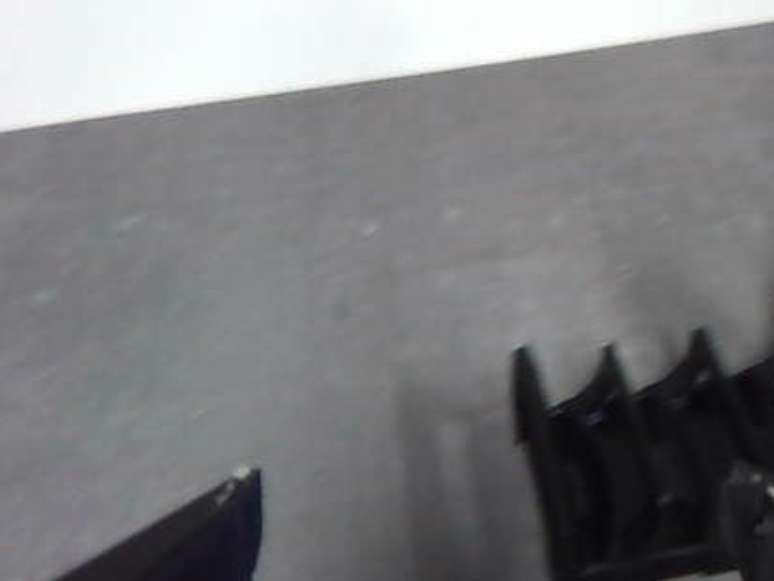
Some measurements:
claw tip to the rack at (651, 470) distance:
37.1cm.
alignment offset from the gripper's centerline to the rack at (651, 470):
8.9cm right; 17.8cm down.
